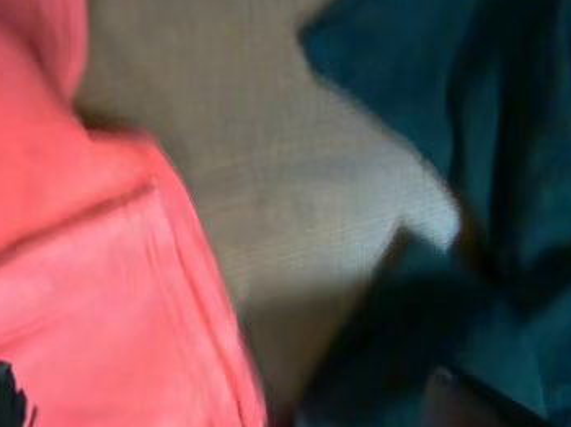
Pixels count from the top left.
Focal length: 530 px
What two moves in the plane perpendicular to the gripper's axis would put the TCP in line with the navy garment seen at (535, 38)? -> You'd move 4.9 in right and 1.6 in up.
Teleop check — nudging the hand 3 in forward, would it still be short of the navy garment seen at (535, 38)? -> yes
